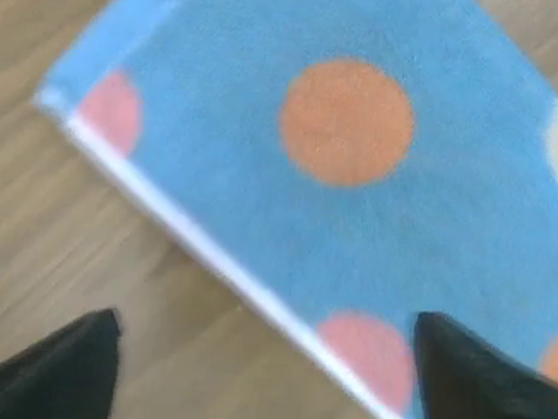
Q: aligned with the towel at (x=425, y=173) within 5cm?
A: no
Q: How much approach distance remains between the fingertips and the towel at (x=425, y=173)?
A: 9.4cm
